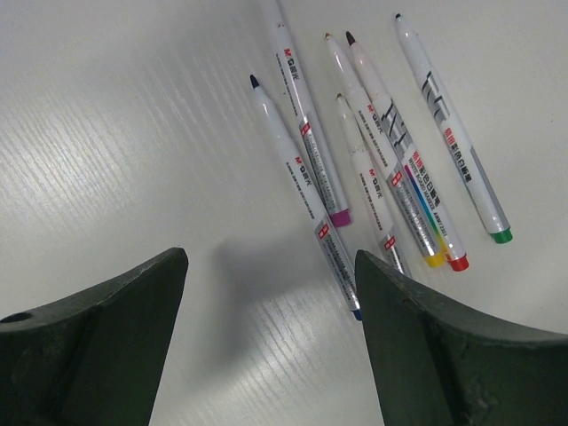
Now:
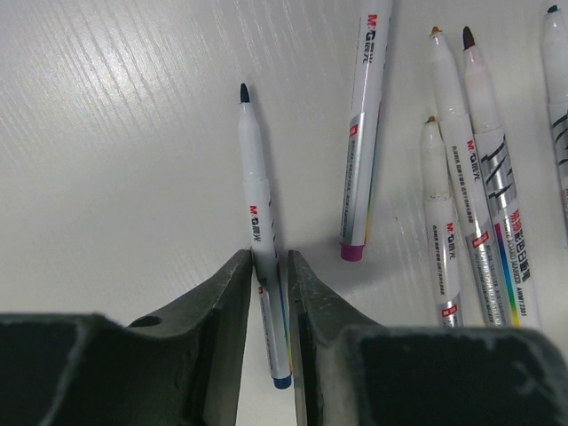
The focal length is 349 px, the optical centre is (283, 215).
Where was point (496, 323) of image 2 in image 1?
[427, 246]
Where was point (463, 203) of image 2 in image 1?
[377, 152]
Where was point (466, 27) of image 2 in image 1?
[347, 32]
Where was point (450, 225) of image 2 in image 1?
[371, 171]
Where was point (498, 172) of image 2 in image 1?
[394, 125]
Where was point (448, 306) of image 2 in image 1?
[388, 239]
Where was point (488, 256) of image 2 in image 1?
[406, 191]
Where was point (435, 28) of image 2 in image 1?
[327, 34]
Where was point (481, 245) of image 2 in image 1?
[398, 183]
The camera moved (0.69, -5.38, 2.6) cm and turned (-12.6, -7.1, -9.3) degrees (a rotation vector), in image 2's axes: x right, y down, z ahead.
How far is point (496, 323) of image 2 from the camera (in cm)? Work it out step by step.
Same point in image 1: (427, 246)
Lens distortion: small
Without the rotation = (427, 246) rotated by (12.6, 7.1, 9.3) degrees = (479, 197)
Shift in y = 197 - 323 = -126 px
Pixels from centre = 197 - 215 = -18 px
Depth = (focal length * move down - pixels from centre * move ahead) / shift = (349 * (-5.38) - (-18) * 2.6) / (-126) = (-1877.62 - (-46.8)) / (-126) = -1830.82 / (-126) = 14.5 cm
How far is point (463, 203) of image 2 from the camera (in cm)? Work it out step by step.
Same point in image 1: (377, 152)
Lens distortion: small
Without the rotation = (377, 152) rotated by (12.6, 7.1, 9.3) degrees = (450, 85)
Shift in y = 85 - 203 = -118 px
Pixels from centre = 85 - 215 = -130 px
Depth = (focal length * move down - pixels from centre * move ahead) / shift = (349 * (-5.38) - (-130) * 2.6) / (-118) = (-1877.62 - (-338)) / (-118) = -1539.62 / (-118) = 13.0 cm
